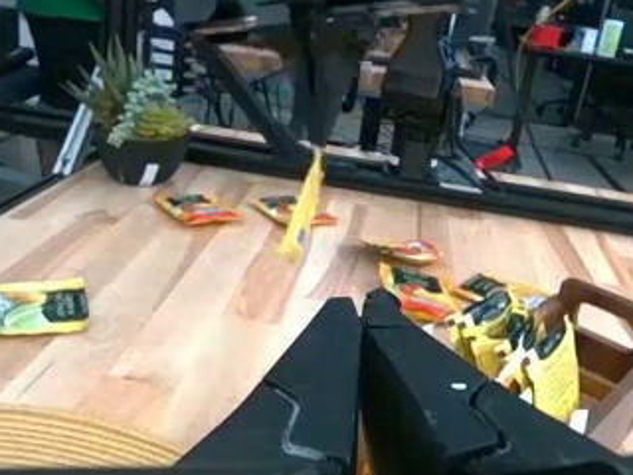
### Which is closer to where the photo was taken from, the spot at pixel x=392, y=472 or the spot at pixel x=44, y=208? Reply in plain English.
Going with the spot at pixel x=392, y=472.

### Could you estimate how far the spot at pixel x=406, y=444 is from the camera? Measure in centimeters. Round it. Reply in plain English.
About 8 centimetres from the camera.

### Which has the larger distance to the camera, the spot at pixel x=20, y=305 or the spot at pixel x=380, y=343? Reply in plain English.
The more distant is the spot at pixel x=20, y=305.

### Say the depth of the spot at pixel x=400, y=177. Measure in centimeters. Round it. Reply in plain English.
78 centimetres from the camera.

